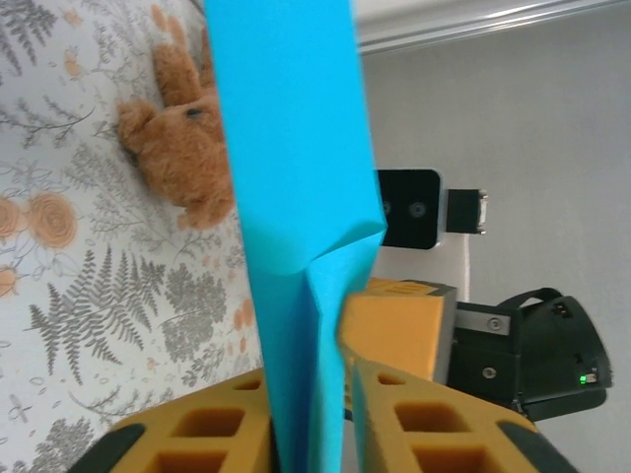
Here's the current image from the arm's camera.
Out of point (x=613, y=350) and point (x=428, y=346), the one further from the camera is point (x=613, y=350).
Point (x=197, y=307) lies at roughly 0.46 m from the camera.
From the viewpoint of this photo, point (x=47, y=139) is 0.28 m away.
